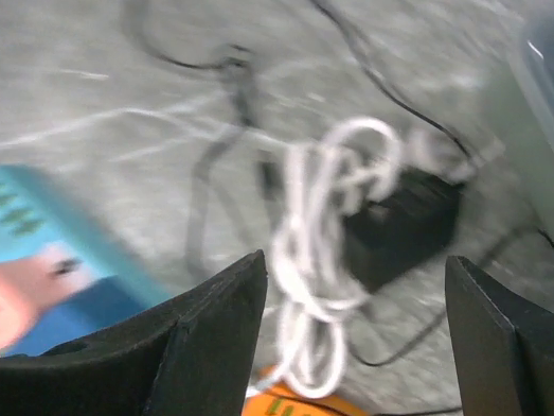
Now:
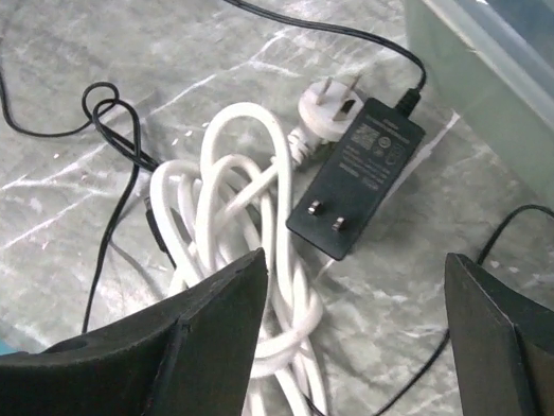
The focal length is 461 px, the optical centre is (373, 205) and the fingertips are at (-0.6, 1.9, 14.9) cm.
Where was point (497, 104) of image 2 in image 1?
[533, 147]
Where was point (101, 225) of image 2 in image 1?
[197, 162]
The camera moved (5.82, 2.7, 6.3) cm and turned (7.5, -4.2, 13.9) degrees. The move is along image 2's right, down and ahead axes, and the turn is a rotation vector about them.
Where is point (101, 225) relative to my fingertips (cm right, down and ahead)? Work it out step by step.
Same point in image 1: (197, 162)
Lens distortion: small
With the camera's turn undone = (197, 162) rotated by (-7.5, 4.2, -13.9) degrees = (236, 261)
Disparity in x = 236 - 101 = 135 px
Pixels from centre = 236 - 373 = -137 px
Depth = (focal length * move right - pixels from centre * move ahead) / disparity = (461 * 5.82 - (-137) * 6.3) / 135 = (2683.02 - (-863.1)) / 135 = 3546.12 / 135 = 26.3 cm
Right of the camera = (x - centre x) * depth / focal length = (101 - 373) * 26.3 / 461 = -15.5 cm
Down from the camera = (y - centre y) * depth / focal length = (225 - 205) * 26.3 / 461 = 1.1 cm
Offset = (right, down, depth) - fingertips = (-15.5, 1.1, 26.3) - (-0.6, 1.9, 14.9) = (-14.9, -0.8, 11.4) cm
Is that point where the fingertips would close? no
